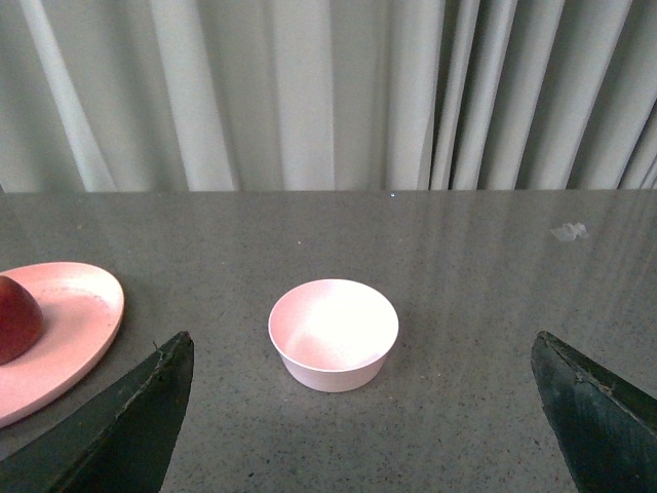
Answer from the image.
Prompt: Between pixel 558,224 and pixel 85,409, what's closest to the camera?
Response: Pixel 85,409.

Prompt: Between pixel 334,152 and pixel 323,30, what's closest to the camera?
Response: Pixel 323,30.

Prompt: please estimate depth for pixel 435,195
Response: ~28.6 in.

Prompt: Now find how far pixel 323,30 is from pixel 77,48.
Response: ~14.3 in.

Prompt: What distance separates pixel 578,118 from the camera?
Response: ~24.8 in.

Prompt: What is the depth value of pixel 77,48?
Response: ~23.3 in.

